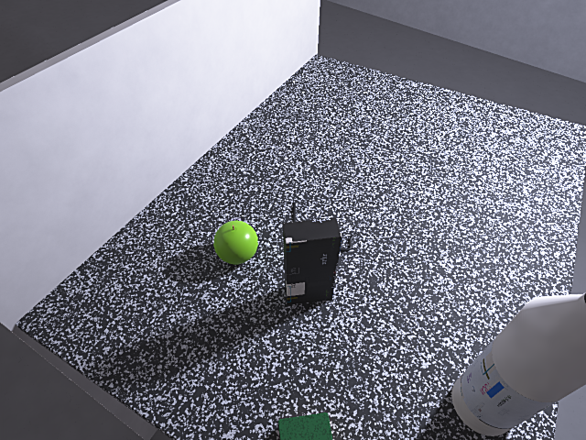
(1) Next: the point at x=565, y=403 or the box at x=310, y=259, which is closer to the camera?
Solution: the box at x=310, y=259
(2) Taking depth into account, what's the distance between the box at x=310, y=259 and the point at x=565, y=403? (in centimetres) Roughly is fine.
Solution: 133 centimetres
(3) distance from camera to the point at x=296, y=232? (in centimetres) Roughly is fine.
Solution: 56 centimetres
